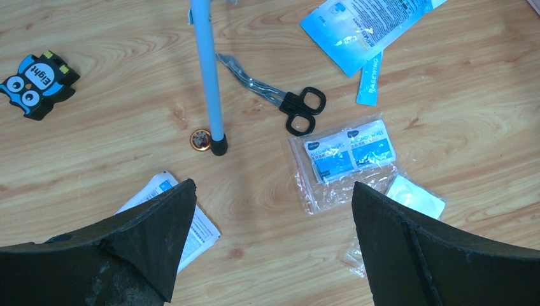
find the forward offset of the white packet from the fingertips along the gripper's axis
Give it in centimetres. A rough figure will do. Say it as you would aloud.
eight centimetres
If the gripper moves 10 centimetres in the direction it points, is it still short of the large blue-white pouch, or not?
yes
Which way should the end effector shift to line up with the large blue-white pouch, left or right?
right
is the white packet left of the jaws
no
